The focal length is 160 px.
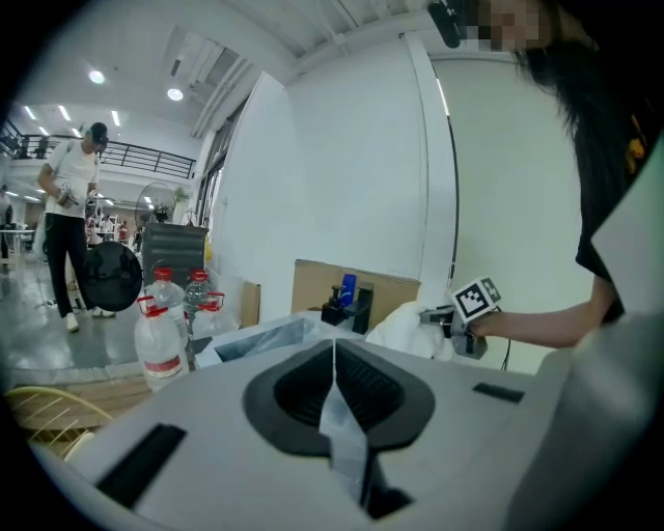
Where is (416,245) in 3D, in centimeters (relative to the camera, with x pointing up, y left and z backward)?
(6.4, -29.5, -51.2)

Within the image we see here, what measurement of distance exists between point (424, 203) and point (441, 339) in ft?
1.451

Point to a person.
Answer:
[66, 227]

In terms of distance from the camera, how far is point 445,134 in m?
0.409

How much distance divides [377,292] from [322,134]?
2.992ft

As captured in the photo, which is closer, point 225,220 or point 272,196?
point 272,196

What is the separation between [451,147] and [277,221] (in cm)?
95.8

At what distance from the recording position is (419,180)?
50.0 cm

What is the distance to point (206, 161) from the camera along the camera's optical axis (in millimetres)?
3633

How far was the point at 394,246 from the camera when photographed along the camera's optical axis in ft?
1.820

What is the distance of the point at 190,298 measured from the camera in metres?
0.835

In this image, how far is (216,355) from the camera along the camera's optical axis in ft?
0.905

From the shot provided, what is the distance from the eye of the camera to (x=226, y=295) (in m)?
1.020

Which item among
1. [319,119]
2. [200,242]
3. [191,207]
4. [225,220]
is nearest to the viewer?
[319,119]

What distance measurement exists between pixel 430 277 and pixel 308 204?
660 millimetres

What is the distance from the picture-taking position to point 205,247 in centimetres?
105.1

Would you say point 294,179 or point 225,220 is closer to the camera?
point 294,179

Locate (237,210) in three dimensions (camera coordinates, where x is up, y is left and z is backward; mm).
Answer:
(513, 917, -1320)
